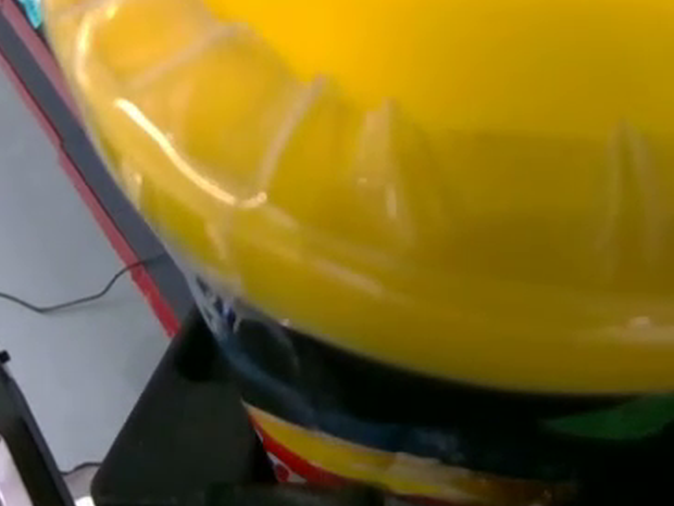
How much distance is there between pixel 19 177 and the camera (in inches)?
57.80

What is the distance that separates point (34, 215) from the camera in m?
1.41

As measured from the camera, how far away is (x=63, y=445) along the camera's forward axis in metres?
1.18

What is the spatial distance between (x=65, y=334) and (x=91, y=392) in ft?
0.47

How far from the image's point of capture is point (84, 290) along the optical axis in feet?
4.31

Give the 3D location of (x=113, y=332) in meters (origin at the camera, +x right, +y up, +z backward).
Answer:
(-0.455, -0.162, -1.266)

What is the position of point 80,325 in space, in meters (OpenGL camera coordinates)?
(-0.530, -0.148, -1.281)

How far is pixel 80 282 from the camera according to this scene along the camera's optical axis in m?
1.32

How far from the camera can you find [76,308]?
1.30 metres

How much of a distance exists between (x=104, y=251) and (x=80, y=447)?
410mm

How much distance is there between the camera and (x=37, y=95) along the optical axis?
1.48m

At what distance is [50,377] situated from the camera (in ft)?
4.06

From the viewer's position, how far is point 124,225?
1289mm

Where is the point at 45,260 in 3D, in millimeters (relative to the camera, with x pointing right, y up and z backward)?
(-641, -16, -1358)
